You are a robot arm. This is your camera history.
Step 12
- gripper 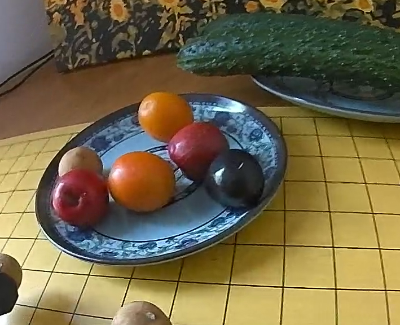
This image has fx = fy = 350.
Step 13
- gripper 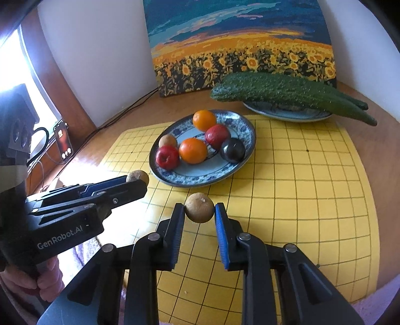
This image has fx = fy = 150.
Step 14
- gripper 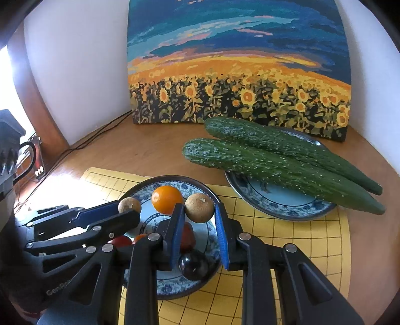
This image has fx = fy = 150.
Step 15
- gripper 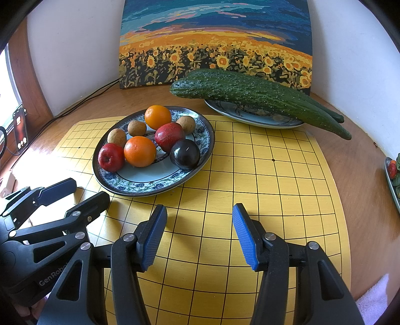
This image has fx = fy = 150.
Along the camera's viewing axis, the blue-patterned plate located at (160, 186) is 0.133 metres out.
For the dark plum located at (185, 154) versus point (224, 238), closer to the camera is point (224, 238).
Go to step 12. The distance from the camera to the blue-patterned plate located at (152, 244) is 0.164 metres.
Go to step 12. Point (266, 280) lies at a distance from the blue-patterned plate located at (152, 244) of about 0.058 metres.
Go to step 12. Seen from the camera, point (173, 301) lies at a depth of 0.142 metres.
